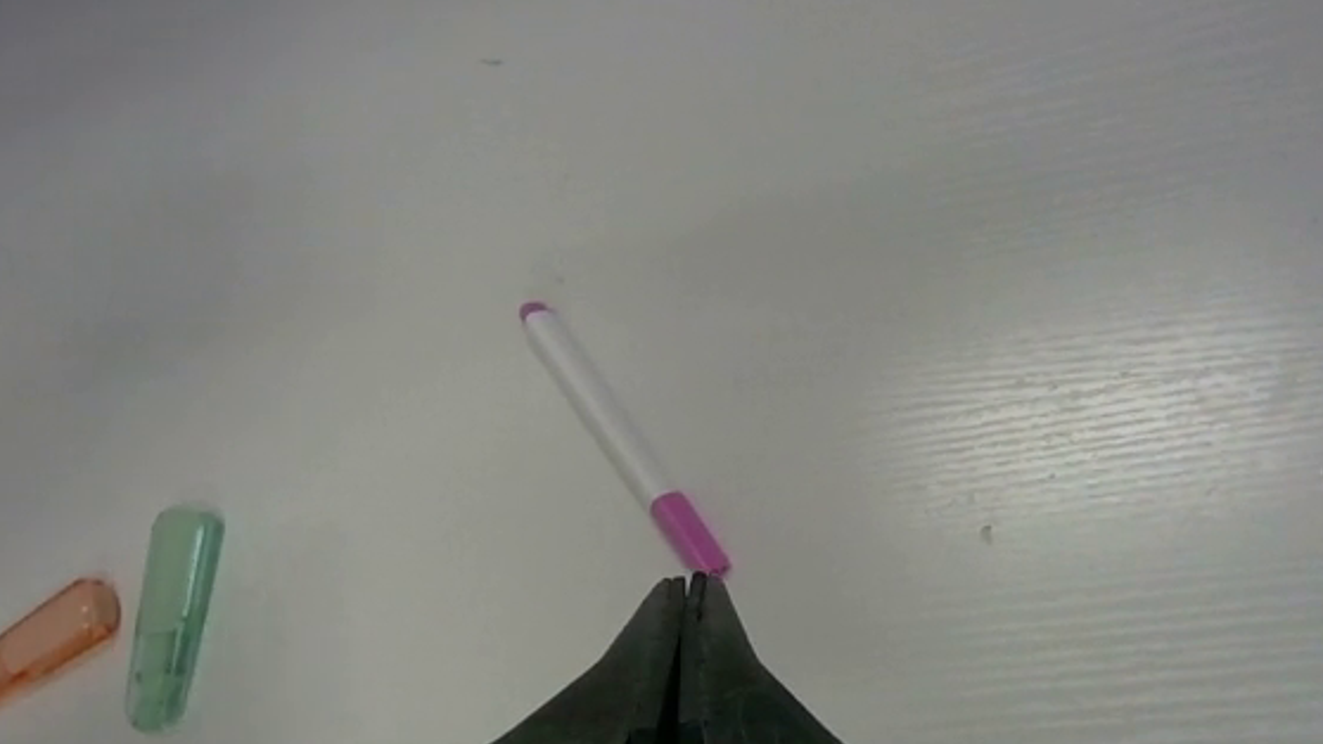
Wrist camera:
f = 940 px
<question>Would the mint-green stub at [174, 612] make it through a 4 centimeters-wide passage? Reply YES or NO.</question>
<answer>YES</answer>
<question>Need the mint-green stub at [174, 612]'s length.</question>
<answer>Somewhere around 8.5 centimeters.</answer>
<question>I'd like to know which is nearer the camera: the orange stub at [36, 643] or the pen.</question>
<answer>The pen is the nearer one.</answer>
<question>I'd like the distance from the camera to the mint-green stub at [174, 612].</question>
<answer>I'd say 35.1 centimeters.</answer>
